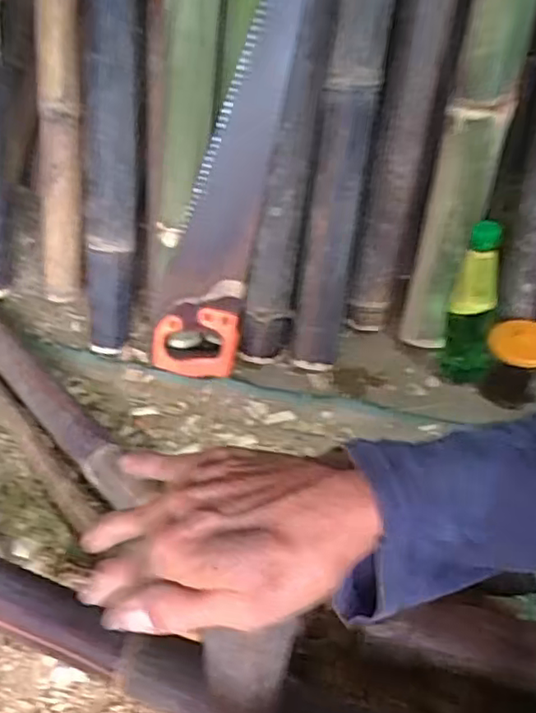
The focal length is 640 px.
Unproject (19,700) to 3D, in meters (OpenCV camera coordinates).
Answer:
(-0.245, 0.341, 0.575)

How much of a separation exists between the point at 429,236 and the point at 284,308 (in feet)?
0.664

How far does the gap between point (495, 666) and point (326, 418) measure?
368 mm

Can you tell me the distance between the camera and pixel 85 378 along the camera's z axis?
0.910m

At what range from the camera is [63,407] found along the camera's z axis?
2.584 ft

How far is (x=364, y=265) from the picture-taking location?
91.4 centimetres

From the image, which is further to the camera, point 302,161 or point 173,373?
point 173,373

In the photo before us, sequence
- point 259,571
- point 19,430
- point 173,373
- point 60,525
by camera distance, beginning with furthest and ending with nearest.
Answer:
point 173,373
point 19,430
point 60,525
point 259,571

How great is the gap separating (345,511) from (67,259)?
2.686 ft

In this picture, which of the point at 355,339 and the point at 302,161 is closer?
the point at 302,161

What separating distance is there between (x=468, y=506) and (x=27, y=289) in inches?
37.17

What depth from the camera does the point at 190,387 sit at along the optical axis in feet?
2.956

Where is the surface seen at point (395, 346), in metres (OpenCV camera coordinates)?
(0.178, -0.008, 0.947)

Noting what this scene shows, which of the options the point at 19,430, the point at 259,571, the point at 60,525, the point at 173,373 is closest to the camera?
the point at 259,571

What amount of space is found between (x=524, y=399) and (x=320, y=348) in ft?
0.875

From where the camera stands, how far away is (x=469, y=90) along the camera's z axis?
0.824m

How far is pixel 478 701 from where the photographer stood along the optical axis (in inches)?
22.22

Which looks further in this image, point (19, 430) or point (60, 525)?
point (19, 430)

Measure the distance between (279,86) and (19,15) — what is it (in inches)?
25.38

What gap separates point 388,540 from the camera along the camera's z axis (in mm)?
303

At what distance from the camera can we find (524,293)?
0.856m

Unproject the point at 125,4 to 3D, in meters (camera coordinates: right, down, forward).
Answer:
(-0.173, -0.413, 0.810)

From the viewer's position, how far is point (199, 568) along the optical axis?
0.952 feet
